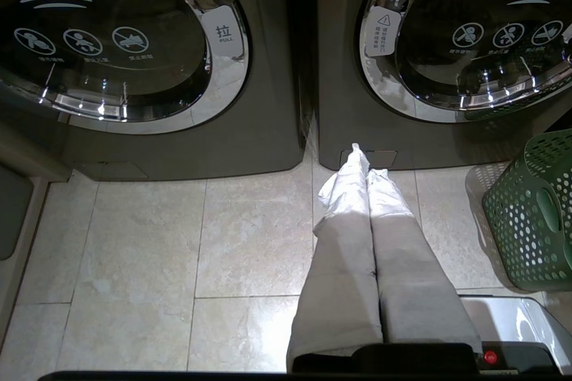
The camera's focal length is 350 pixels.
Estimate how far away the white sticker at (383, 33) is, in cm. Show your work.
Real size ≈ 5.5 cm
Edge pixels: (365, 29), (396, 36)
Size in pixels = sqrt((396 - 365)^2 + (36 - 29)^2) = 32 px
Distance = focal length * real size / size in pixels = 350 * 5.5 / 32 = 60.2 cm
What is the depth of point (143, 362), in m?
0.93
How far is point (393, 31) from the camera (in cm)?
59.4
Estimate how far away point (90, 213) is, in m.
1.07
